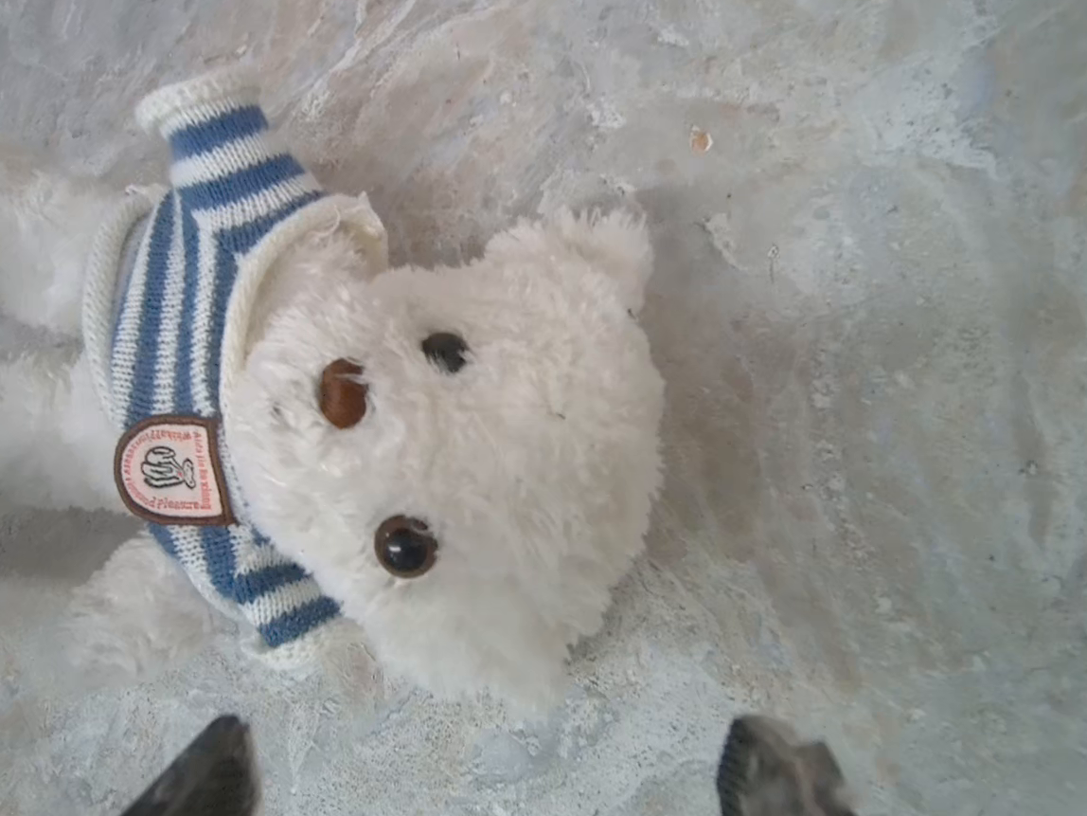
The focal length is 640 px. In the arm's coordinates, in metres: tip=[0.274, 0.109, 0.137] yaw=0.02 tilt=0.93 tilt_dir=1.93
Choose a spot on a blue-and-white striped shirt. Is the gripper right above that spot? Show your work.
Blue-and-white striped shirt: pixel (188, 290)
Going straight down, the gripper lands at: (630, 708)
Error right in the picture ≈ -0.111 m
Error up in the picture ≈ 0.116 m
Picture right, in the arm's axes = (cos(yaw), sin(yaw)) = (cos(0.02), sin(0.02)) = (1.000, 0.020)
Picture up, in the arm's axes = (-sin(yaw), cos(yaw)) = (-0.020, 1.000)
Move = error right × picture right + error up × picture up = -0.111 × (1.000, 0.020) + 0.116 × (-0.020, 1.000) = (-0.113, 0.114) m
Goal = tip + move = (0.274, 0.109) + (-0.113, 0.114) = (0.161, 0.223) m
Length of the move = √((-0.113)² + 0.114²) = 0.161 m
Lined up (within 0.02 m)? 0.161 ≥ 0.02, so no
